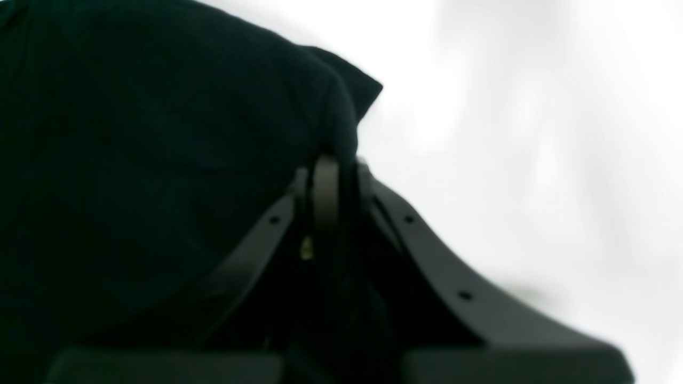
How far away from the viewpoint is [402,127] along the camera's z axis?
15.4cm

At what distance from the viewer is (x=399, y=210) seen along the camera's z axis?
0.282ft

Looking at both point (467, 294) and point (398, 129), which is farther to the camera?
point (398, 129)

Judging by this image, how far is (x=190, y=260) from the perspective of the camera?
13.5cm

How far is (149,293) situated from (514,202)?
0.180 meters

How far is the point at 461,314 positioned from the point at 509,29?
6.17 inches

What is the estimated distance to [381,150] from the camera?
0.509 feet

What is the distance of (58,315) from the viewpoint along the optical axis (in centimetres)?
13.6

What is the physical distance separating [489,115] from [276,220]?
12.1 cm

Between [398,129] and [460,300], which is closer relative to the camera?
[460,300]

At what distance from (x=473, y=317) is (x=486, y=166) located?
0.113m

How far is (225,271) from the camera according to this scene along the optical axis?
6.4 centimetres

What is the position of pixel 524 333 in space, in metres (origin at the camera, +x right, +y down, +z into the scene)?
(0.030, 0.023, 0.047)

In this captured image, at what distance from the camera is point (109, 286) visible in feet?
0.447

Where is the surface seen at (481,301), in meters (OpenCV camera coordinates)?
(0.026, 0.020, 0.054)

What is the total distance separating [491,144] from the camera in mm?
146
